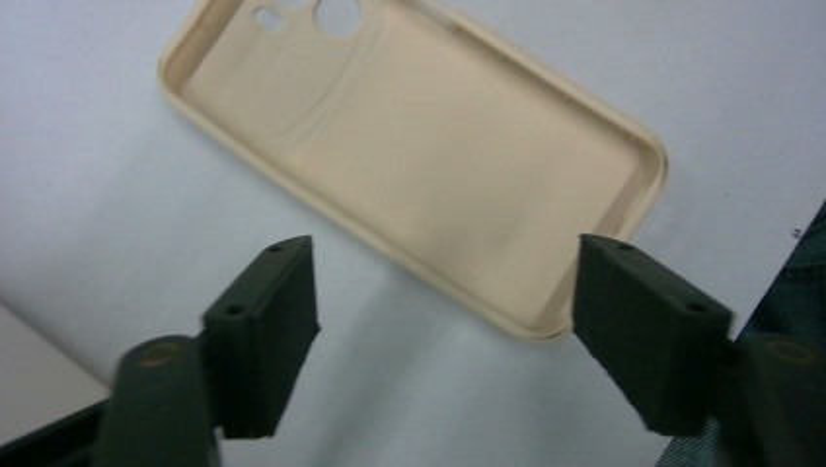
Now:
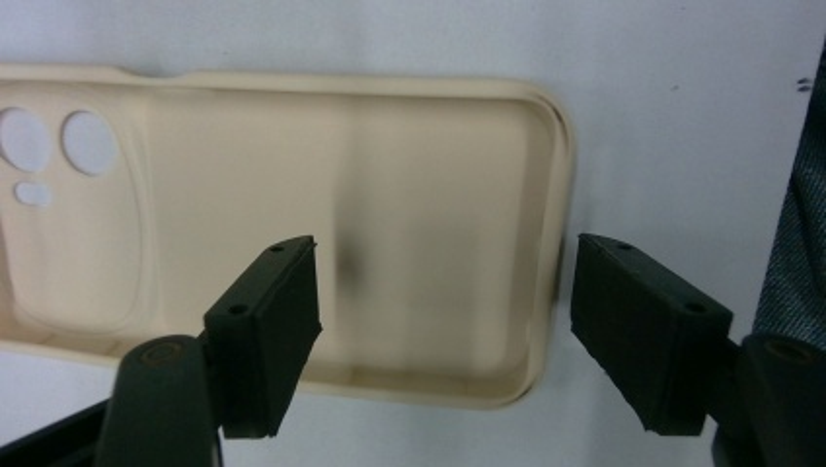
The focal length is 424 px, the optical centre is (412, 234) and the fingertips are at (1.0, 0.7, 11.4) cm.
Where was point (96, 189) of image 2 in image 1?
[318, 45]
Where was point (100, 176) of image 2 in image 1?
[329, 38]
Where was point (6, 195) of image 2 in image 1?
[248, 10]
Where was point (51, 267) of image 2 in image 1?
[238, 73]
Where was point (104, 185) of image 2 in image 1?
[327, 46]
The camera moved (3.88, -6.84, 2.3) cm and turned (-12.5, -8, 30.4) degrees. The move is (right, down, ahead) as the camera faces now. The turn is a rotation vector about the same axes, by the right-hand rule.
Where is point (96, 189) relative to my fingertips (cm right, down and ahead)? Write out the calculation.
In image 1: (318, 45)
Lens distortion: small
With the camera's turn undone = (318, 45) rotated by (12.5, 8, -30.4) degrees = (256, 3)
Disparity in y = 3 - 189 = -186 px
Pixels from centre = 3 - 234 = -231 px
Depth = (focal length * move down - pixels from centre * move ahead) / disparity = (424 * (-6.84) - (-231) * 2.3) / (-186) = (-2900.16 - (-531.3)) / (-186) = -2368.86 / (-186) = 12.7 cm
Right of the camera = (x - centre x) * depth / focal length = (96 - 412) * 12.7 / 424 = -9.5 cm
Down from the camera = (y - centre y) * depth / focal length = (189 - 234) * 12.7 / 424 = -1.3 cm
Offset = (right, down, depth) - fingertips = (-9.5, -1.3, 12.7) - (1.0, 0.7, 11.4) = (-10.5, -2.0, 1.3) cm
Between the fingers? no
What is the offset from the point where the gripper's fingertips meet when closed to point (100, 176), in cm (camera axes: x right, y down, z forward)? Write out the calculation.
In image 1: (329, 38)
Lens distortion: small
With the camera's turn undone = (329, 38) rotated by (12.5, 8, -30.4) degrees = (261, -11)
Disparity in y = -11 - 176 = -187 px
Pixels from centre = -11 - 234 = -245 px
Depth = (focal length * move down - pixels from centre * move ahead) / disparity = (424 * (-6.84) - (-245) * 2.3) / (-187) = (-2900.16 - (-563.5)) / (-187) = -2336.66 / (-187) = 12.5 cm
Right of the camera = (x - centre x) * depth / focal length = (100 - 412) * 12.5 / 424 = -9.2 cm
Down from the camera = (y - centre y) * depth / focal length = (176 - 234) * 12.5 / 424 = -1.7 cm
Offset = (right, down, depth) - fingertips = (-9.2, -1.7, 12.5) - (1.0, 0.7, 11.4) = (-10.2, -2.4, 1.1) cm
Between the fingers? no
